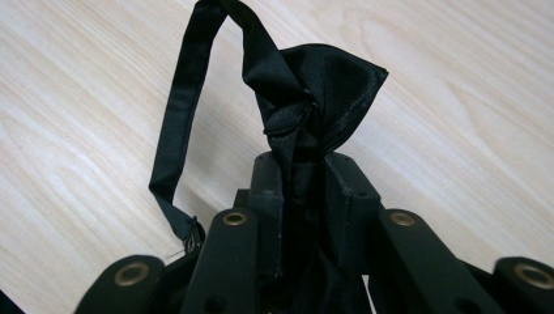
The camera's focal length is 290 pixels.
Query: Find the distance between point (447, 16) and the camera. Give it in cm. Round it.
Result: 19
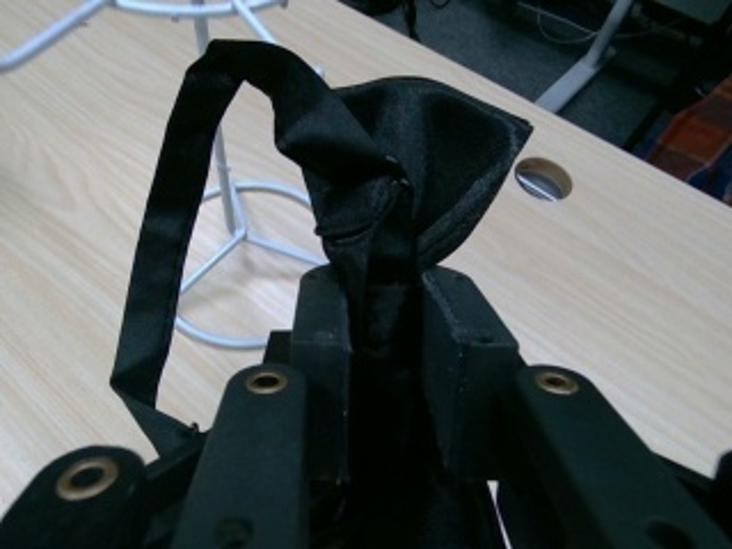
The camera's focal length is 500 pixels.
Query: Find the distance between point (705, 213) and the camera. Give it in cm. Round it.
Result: 43
